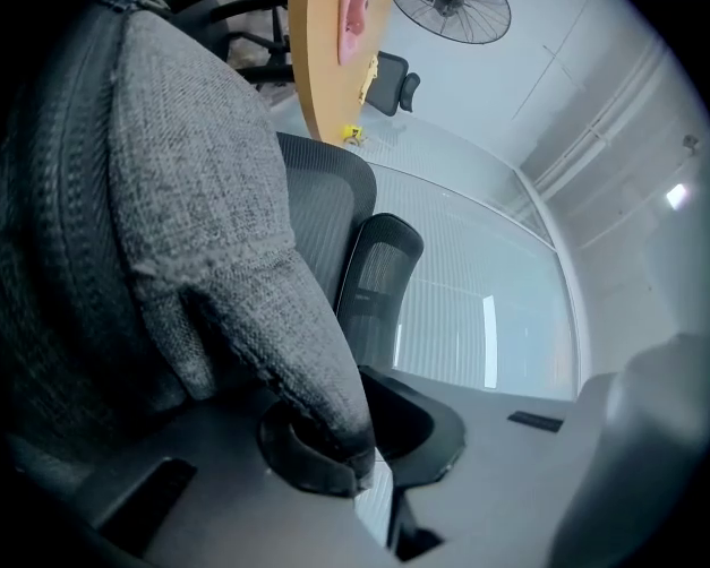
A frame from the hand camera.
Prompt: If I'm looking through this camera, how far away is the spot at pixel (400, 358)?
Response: 0.448 metres

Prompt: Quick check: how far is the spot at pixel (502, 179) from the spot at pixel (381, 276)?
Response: 1.644 metres

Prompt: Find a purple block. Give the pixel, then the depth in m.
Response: This photo doesn't show any purple block.

